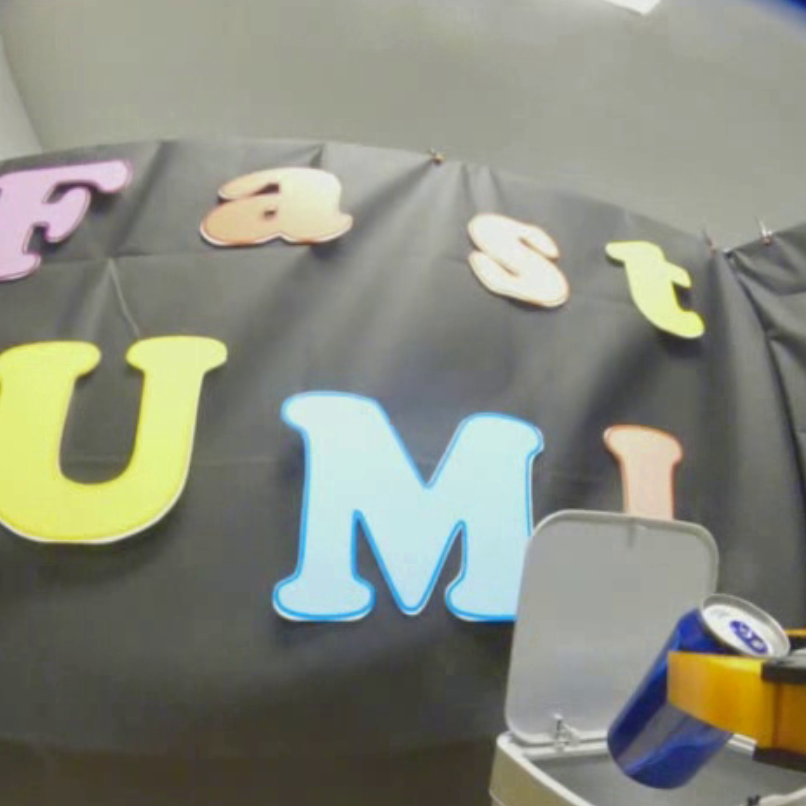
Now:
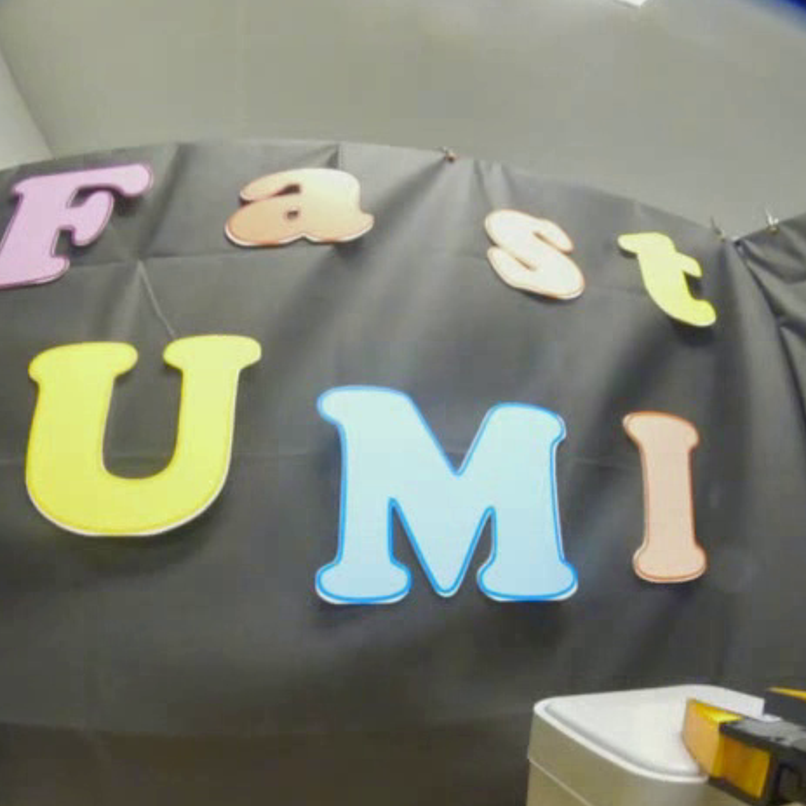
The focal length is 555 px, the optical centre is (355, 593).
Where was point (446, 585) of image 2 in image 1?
[411, 603]
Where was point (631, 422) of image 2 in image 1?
[612, 435]
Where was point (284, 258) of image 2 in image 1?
[258, 258]
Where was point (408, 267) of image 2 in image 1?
[386, 270]
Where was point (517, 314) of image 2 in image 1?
[498, 321]
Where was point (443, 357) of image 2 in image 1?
[417, 364]
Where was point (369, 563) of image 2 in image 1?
[331, 577]
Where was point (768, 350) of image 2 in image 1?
[757, 364]
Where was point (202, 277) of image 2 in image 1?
[173, 277]
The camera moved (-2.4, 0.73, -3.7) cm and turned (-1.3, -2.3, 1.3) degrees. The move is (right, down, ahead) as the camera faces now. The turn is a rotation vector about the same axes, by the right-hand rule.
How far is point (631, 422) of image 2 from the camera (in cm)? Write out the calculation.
Match in image 1: (612, 435)
Lens distortion: too large to triangulate
Estimated depth ≈ 88.8 cm
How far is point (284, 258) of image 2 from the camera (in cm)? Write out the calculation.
Match in image 1: (258, 258)
Lens distortion: too large to triangulate
Estimated depth ≈ 81.1 cm
